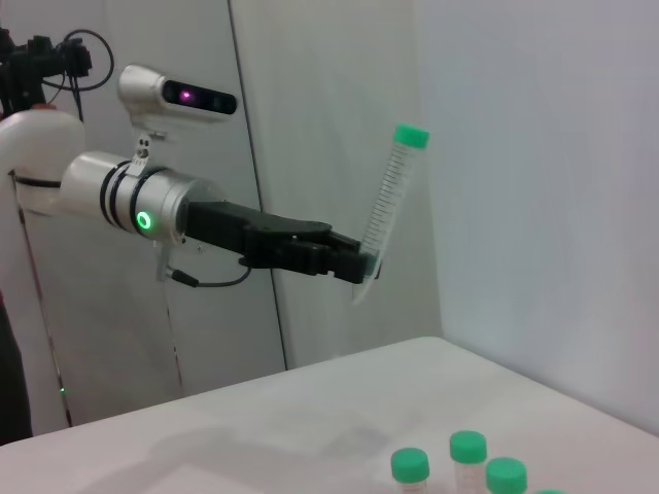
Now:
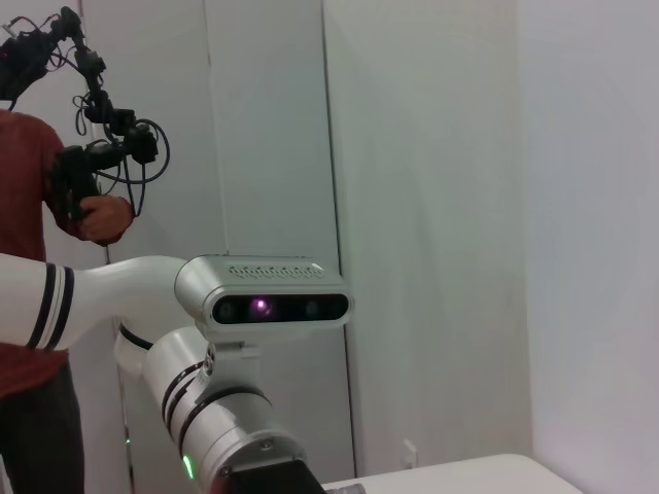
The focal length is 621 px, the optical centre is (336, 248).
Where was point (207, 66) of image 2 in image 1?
out of view
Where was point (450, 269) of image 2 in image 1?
[364, 187]
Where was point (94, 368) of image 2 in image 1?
[18, 320]
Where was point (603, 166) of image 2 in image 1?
[487, 69]
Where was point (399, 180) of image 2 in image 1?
[310, 106]
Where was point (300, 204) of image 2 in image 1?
[214, 139]
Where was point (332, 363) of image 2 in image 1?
[260, 293]
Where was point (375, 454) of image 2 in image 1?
hidden
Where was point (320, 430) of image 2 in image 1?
[254, 357]
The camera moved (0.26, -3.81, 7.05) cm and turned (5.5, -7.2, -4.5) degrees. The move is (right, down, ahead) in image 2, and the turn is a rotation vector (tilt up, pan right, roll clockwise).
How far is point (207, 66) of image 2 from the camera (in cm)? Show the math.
In image 1: out of view, so can't triangulate
Depth by eye: about 223.5 cm
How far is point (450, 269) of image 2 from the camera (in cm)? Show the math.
In image 1: (364, 187)
Lens distortion: small
With the camera's turn undone = (364, 187) rotated by (-5.5, 7.2, 4.5) degrees = (445, 252)
Shift in y = 252 - 269 = -17 px
Pixels from centre = 252 - 248 = 4 px
Depth = (focal length * move down - pixels from centre * move ahead) / shift = (621 * (-3.81) - 4 * 7.05) / (-17) = (-2366.01 - 28.2) / (-17) = -2394.21 / (-17) = 140.8 cm
